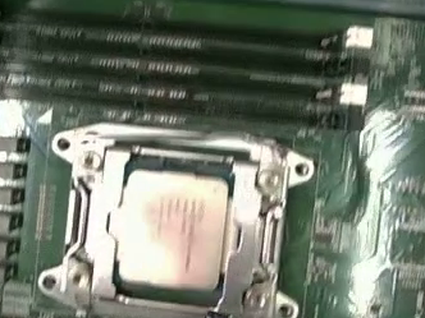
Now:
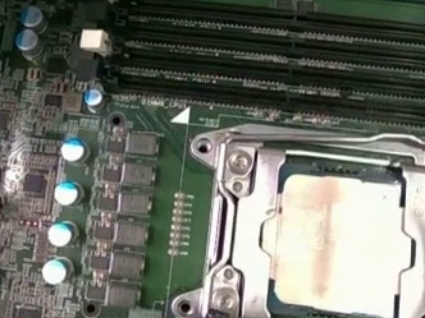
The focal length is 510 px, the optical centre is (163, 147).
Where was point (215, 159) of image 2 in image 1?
[72, 156]
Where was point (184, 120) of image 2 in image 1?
[48, 120]
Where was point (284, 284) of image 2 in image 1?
[128, 263]
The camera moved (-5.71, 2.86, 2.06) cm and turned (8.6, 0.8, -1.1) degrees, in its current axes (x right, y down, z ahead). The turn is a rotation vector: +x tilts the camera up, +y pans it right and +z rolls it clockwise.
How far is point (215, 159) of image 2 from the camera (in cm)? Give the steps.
Same point in image 1: (72, 156)
Lens distortion: small
Corrected for the turn = (72, 156) rotated by (-8.6, -0.8, 1.1) degrees = (62, 232)
Shift in x = 62 - 215 = -153 px
Pixels from centre = 62 - 163 = -101 px
Depth = (focal length · move right - pixels from centre · move ahead) / shift = (510 · (-5.71) - (-101) · 2.06) / (-153) = (-2912.1 - (-208.06)) / (-153) = -2704.04 / (-153) = 17.7 cm
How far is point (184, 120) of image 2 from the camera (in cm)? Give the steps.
Same point in image 1: (48, 120)
Lens distortion: small
Corrected for the turn = (48, 120) rotated by (-8.6, -0.8, 1.1) degrees = (40, 194)
Shift in x = 40 - 184 = -144 px
Pixels from centre = 40 - 163 = -123 px
Depth = (focal length · move right - pixels from centre · move ahead) / shift = (510 · (-5.71) - (-123) · 2.06) / (-144) = (-2912.1 - (-253.38)) / (-144) = -2658.72 / (-144) = 18.5 cm
